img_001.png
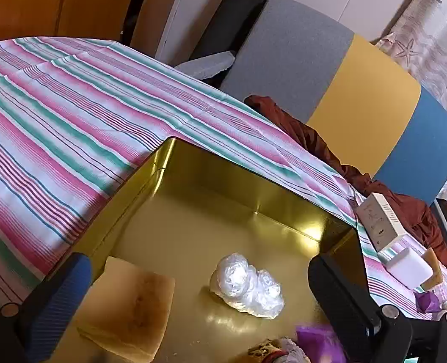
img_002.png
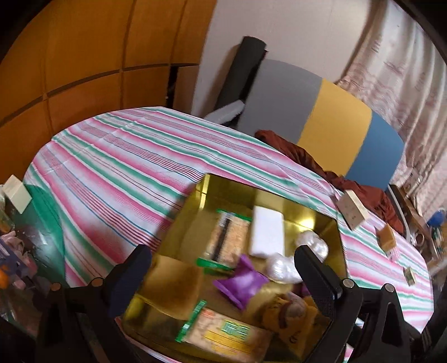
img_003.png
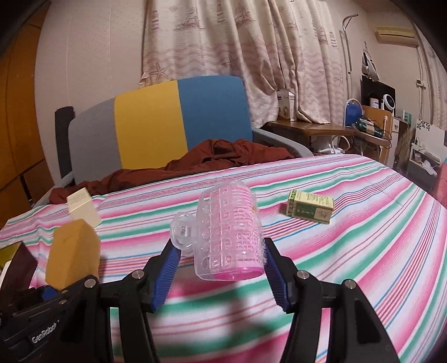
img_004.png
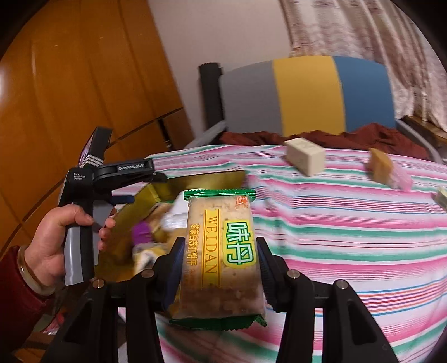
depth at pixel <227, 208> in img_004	13.2 cm
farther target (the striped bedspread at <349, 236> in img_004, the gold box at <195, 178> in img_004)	the gold box
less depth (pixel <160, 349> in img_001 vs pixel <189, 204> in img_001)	pixel <160, 349> in img_001
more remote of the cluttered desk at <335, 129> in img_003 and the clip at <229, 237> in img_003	the cluttered desk
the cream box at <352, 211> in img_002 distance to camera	34.9 cm
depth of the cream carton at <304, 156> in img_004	31.9 cm
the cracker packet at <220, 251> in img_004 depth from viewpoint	10.5 cm
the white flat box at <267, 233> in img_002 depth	27.1 cm
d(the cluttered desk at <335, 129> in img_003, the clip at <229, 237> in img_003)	111.6 cm
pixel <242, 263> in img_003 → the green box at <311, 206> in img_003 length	18.0 cm
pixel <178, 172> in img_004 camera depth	55.0 cm
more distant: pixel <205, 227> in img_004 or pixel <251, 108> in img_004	pixel <251, 108> in img_004
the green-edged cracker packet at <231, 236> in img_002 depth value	25.4 cm
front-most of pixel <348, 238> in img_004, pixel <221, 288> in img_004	pixel <221, 288> in img_004
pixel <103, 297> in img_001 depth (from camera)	14.9 cm
